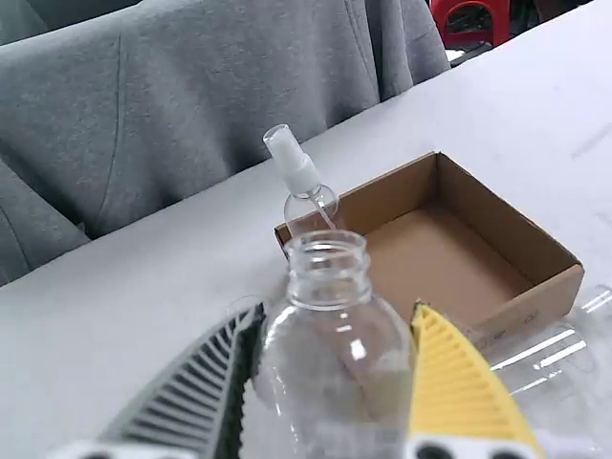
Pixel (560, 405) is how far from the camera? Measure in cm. 25.6 cm
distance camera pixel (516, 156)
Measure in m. 0.409 m
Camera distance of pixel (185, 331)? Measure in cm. 35.6 cm
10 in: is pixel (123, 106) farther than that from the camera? yes
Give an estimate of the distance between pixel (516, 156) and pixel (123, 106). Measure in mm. 369 mm
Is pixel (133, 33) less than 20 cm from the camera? no
